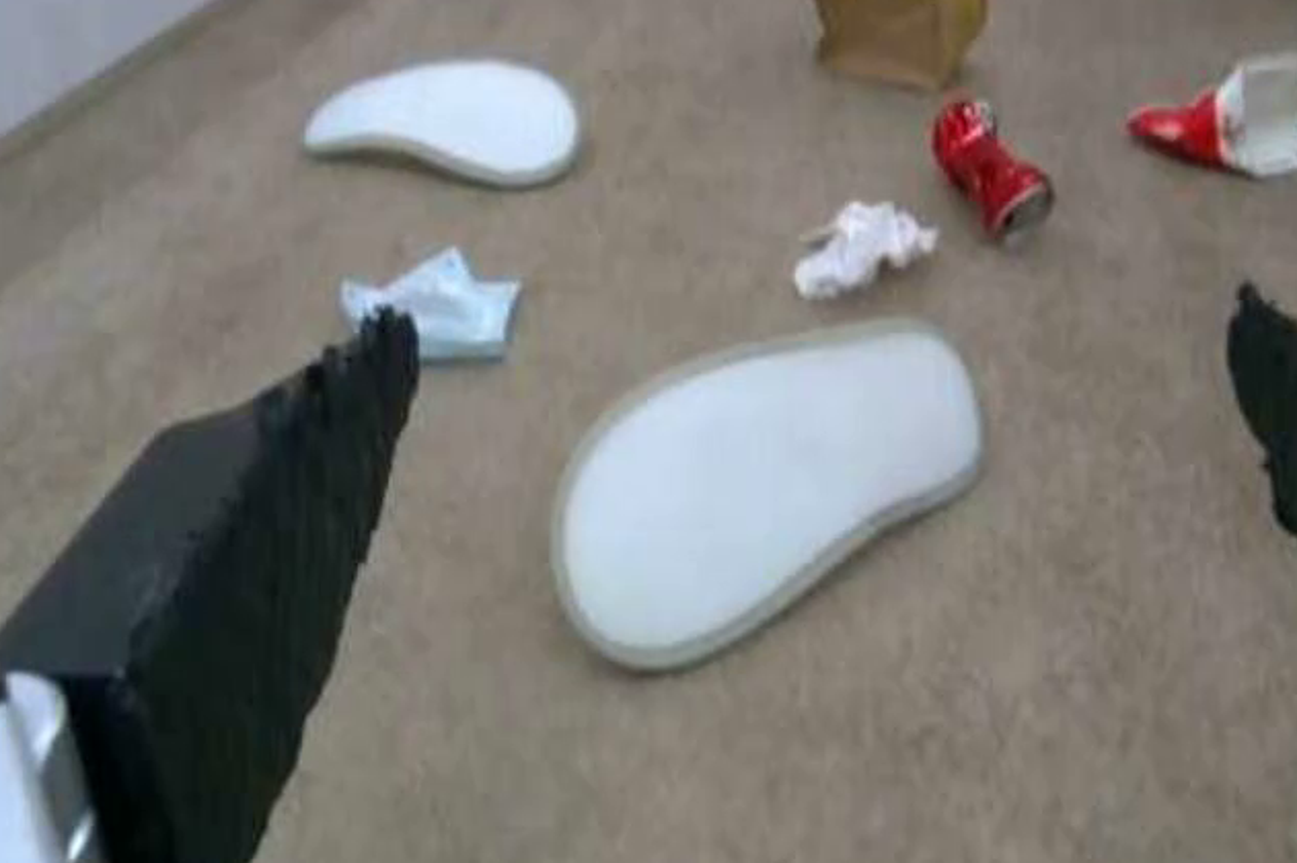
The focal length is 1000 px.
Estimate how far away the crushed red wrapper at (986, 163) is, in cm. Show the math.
Physical span ~ 11.1 cm
Opposite edges: (945, 108), (1029, 222)
Span in pixels = sqrt((1029 - 945)**2 + (222 - 108)**2) = 142 px
Depth = focal length * physical span / span in pixels = 1000 * 11.1 / 142 = 78.2 cm
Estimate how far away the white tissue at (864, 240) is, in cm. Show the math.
Physical span ~ 10.5 cm
Opposite edges: (792, 275), (915, 217)
Span in pixels = sqrt((915 - 792)**2 + (275 - 217)**2) = 136 px
Depth = focal length * physical span / span in pixels = 1000 * 10.5 / 136 = 77.2 cm
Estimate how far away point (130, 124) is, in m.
0.979
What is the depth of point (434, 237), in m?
0.825
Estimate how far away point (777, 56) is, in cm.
108.1
